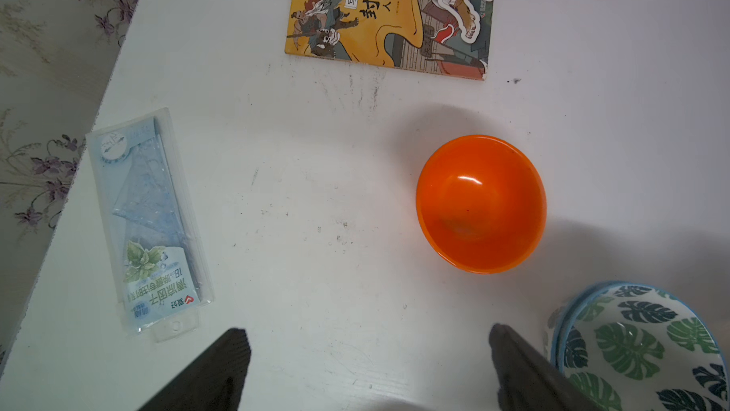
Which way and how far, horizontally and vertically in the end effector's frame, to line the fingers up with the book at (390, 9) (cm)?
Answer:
right 2.2 cm, up 11.9 cm
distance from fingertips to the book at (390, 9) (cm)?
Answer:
32.3 cm
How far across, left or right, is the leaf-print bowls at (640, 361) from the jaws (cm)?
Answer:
right 23.9 cm
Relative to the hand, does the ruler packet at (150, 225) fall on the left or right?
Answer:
left
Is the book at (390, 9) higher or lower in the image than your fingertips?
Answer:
higher
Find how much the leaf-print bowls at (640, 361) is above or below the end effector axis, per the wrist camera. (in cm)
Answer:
down 14.8 cm
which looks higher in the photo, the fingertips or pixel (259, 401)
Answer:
the fingertips
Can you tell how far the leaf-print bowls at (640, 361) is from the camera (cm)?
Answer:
23.8 cm
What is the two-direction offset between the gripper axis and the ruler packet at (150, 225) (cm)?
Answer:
left 22.7 cm, down 7.0 cm
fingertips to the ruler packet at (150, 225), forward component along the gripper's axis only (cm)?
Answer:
16.9 cm
